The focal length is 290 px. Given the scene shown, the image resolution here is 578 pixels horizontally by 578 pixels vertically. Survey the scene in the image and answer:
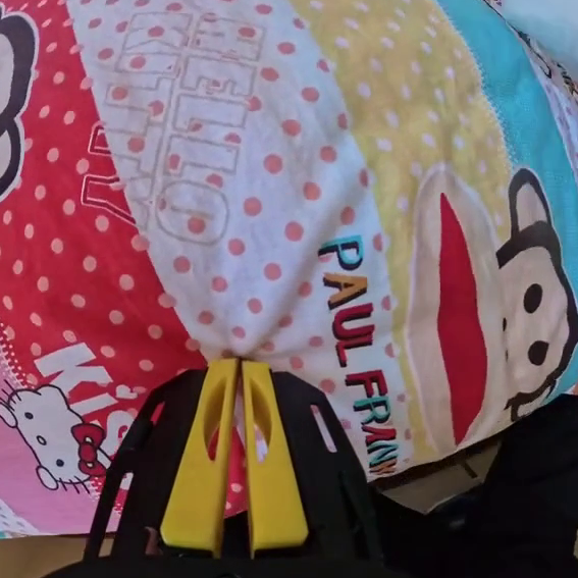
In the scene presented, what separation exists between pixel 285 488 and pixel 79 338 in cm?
12.0

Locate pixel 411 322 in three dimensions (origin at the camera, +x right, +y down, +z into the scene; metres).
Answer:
(0.060, 0.014, 0.135)

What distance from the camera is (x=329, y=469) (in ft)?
0.23

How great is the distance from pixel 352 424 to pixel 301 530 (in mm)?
99

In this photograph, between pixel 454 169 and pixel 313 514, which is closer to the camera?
pixel 313 514

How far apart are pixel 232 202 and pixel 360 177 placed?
0.05 metres

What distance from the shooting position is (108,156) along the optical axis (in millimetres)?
109

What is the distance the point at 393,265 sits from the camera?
12.8 centimetres

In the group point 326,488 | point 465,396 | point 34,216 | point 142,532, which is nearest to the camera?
point 142,532

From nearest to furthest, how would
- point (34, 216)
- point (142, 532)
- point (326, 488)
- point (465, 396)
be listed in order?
point (142, 532), point (326, 488), point (34, 216), point (465, 396)

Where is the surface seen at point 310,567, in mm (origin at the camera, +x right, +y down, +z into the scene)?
(7, 53, 38)

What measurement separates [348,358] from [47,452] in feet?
0.63

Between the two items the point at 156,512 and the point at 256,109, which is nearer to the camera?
the point at 156,512

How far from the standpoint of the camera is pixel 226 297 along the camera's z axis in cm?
12.4

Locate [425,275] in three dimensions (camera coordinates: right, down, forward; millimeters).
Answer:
(65, -9, 132)

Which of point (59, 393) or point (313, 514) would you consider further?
point (59, 393)

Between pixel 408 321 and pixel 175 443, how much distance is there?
0.12 metres

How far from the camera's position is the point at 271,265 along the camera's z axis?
120 mm

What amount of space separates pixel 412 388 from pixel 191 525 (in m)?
0.13

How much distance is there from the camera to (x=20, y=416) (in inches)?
4.46

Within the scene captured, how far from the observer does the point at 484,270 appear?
0.460ft

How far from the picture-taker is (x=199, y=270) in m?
0.12

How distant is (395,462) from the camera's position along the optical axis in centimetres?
15.9
